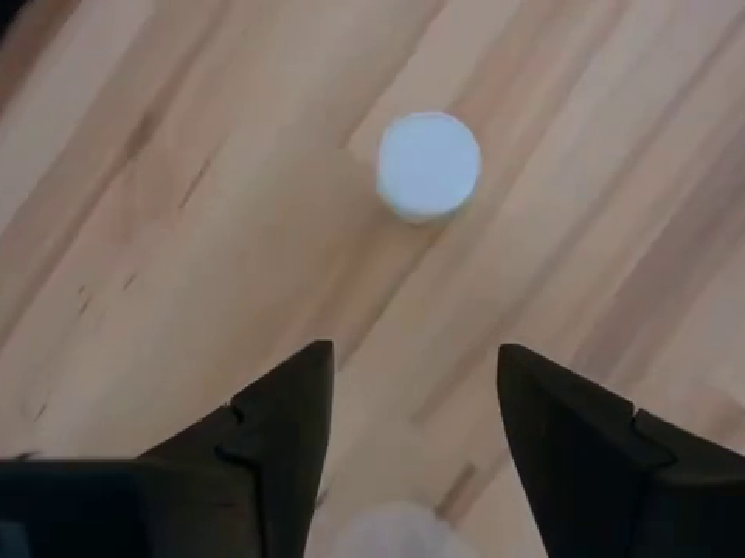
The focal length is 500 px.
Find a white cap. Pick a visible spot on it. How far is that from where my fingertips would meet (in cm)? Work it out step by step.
Where the fingertips would meet: at (425, 372), depth: about 11.0 cm
White cap: at (429, 148), depth: about 12.6 cm
Ahead = object depth - fingertip depth = 12.6 - 11.0 = 1.6 cm
Right of the fingertips: about 0.2 cm
Down from the fingertips: about -5.3 cm
Total distance = sqrt(ahead^2 + right^2 + down^2) = sqrt(1.6^2 + 0.2^2 + (-5.3)^2) = 5.5 cm
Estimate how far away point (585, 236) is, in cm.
18.7
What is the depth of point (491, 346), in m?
0.189
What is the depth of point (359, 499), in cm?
19.1
